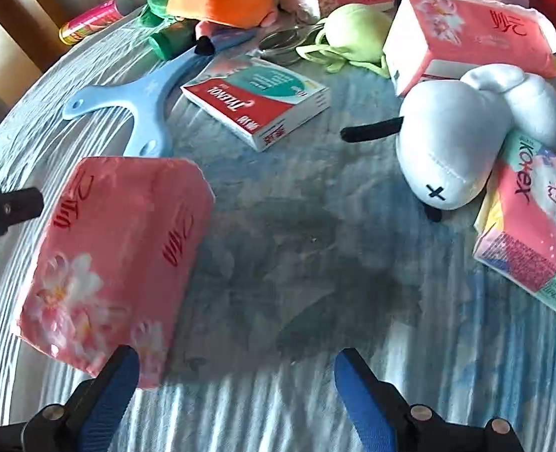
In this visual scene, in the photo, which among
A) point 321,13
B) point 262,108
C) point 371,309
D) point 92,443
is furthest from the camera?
point 321,13

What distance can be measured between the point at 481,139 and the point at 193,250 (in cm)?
15.7

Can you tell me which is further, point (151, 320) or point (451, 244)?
point (451, 244)

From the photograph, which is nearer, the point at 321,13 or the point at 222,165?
the point at 222,165

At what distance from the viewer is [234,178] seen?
0.197 metres

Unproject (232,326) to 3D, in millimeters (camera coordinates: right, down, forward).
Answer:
(-23, 51, 149)

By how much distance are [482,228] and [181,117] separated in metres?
0.233

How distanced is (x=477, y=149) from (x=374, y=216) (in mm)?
70

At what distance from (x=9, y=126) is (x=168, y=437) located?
2.036ft

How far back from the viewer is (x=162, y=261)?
13.4 centimetres

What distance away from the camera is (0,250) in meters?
0.221

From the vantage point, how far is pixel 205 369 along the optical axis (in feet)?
0.459

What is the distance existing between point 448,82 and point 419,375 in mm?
146

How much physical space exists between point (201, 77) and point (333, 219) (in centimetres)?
17.1

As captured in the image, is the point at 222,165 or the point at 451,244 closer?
the point at 451,244

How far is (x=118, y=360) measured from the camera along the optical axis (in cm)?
8.9

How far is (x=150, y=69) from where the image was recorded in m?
0.315

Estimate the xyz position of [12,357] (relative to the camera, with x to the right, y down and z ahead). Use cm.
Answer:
(-21.1, 9.9, 16.0)

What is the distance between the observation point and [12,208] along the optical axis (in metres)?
0.100

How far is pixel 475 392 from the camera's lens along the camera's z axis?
0.110 metres

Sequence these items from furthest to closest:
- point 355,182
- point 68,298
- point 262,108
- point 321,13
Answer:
point 321,13 → point 262,108 → point 355,182 → point 68,298

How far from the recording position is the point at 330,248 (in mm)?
161

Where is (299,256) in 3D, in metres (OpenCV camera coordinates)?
(0.011, 0.016, 0.162)
